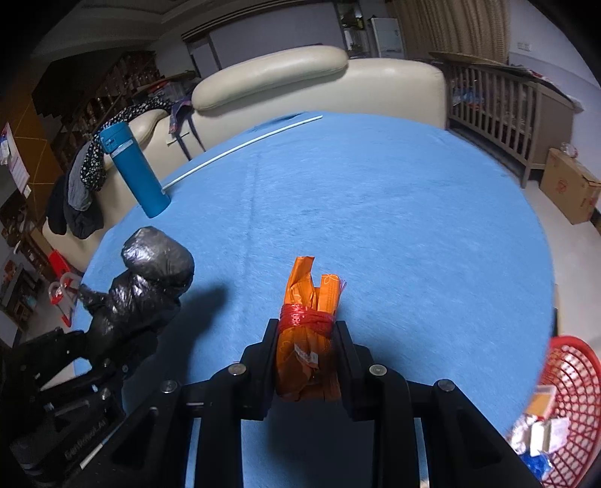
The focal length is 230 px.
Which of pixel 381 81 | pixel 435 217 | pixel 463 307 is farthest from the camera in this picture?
pixel 381 81

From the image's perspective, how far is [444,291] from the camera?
166mm

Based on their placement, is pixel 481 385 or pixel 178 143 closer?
pixel 481 385

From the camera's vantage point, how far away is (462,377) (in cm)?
11.9

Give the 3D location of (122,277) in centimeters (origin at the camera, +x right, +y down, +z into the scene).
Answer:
(-11.5, 0.8, 11.3)

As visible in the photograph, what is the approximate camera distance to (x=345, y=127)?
0.484m

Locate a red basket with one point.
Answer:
(564,413)

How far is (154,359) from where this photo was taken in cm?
18.2

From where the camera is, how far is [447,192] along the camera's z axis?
247mm

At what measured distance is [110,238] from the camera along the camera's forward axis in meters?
0.419

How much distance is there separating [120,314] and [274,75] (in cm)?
71.8

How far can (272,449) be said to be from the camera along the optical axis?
0.385 feet

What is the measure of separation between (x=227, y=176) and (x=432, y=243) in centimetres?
39.0

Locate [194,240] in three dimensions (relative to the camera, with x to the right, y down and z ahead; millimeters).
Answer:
(-153, -34, 296)

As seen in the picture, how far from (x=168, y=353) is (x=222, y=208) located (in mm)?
232

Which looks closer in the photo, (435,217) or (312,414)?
(312,414)

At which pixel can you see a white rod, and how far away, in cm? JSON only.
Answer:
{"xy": [244, 145], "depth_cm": 54.8}

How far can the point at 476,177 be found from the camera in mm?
258

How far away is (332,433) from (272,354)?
84 millimetres
